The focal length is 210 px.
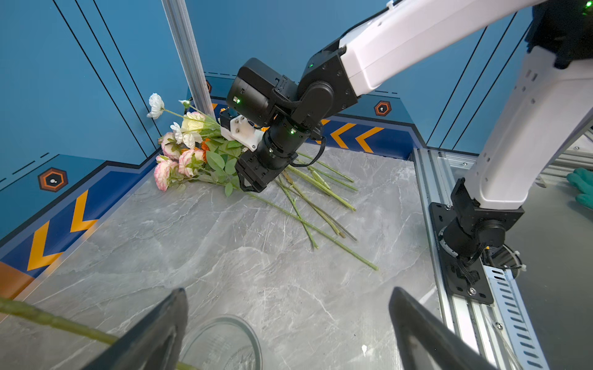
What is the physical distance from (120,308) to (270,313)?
25.8cm

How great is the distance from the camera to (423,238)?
0.44 metres

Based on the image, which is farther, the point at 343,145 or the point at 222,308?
the point at 343,145

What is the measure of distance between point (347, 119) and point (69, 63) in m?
0.66

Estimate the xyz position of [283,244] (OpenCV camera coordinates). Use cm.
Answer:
(-1.2, 12.4, 43.4)

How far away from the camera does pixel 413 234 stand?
448 millimetres

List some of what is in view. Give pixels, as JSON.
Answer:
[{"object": "glass vase", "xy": [225, 339]}]

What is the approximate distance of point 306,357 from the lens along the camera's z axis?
31.1 centimetres

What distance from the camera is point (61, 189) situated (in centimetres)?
42.9

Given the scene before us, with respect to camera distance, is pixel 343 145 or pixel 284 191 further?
pixel 343 145

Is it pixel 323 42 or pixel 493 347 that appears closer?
pixel 493 347

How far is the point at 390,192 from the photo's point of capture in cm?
52.8

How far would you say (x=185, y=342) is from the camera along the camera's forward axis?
324mm

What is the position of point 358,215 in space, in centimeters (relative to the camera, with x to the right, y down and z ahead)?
(16.1, 7.4, 48.4)

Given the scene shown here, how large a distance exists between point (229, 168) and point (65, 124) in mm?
325

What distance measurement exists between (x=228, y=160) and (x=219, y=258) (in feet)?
0.83

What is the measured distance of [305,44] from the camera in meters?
0.56

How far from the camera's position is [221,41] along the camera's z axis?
2.034 ft
